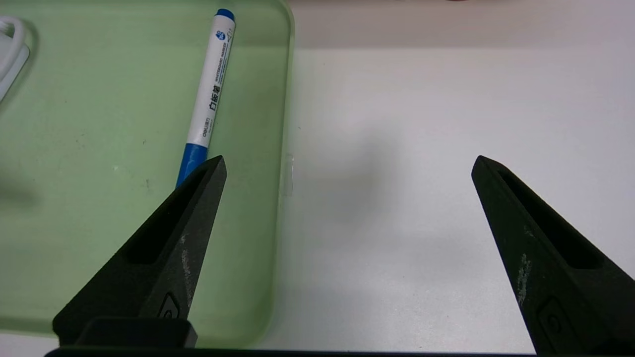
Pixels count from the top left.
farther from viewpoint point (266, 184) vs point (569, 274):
Point (266, 184).
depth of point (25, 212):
25.4 cm.
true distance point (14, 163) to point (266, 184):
21.2 cm.
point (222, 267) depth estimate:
23.6 cm.
